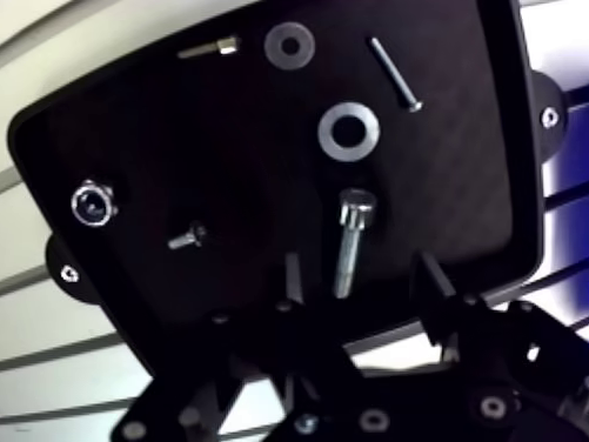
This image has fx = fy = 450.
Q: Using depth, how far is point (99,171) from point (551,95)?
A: 19 cm
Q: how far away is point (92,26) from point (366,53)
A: 10 cm
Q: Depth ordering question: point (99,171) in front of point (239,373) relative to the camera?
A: nope
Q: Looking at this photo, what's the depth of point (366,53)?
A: 16 cm
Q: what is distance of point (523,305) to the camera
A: 13 cm
